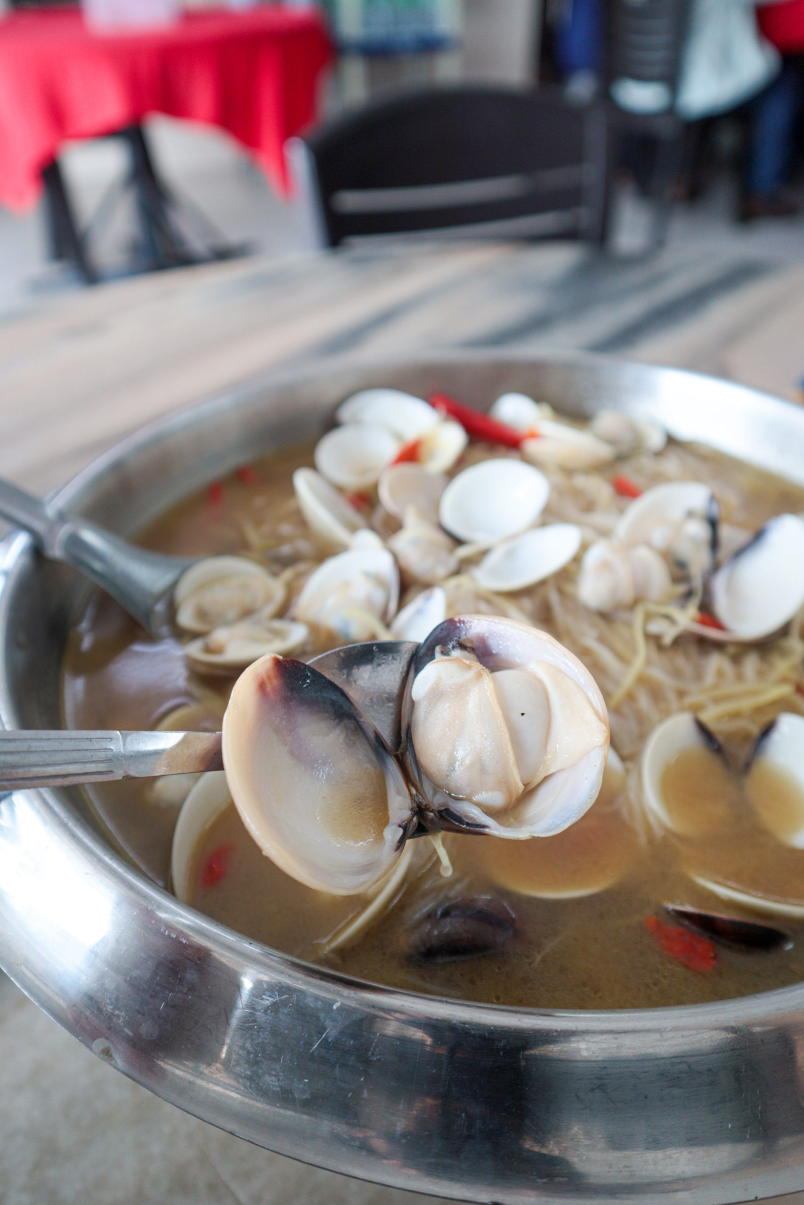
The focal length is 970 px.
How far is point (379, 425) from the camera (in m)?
0.34
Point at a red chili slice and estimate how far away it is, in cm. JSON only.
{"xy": [479, 422], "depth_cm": 33.6}
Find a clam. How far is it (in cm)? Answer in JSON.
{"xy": [444, 760], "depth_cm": 19.8}
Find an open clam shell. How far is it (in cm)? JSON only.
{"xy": [312, 779], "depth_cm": 19.3}
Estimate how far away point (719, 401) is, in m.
0.34
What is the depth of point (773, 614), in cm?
26.7
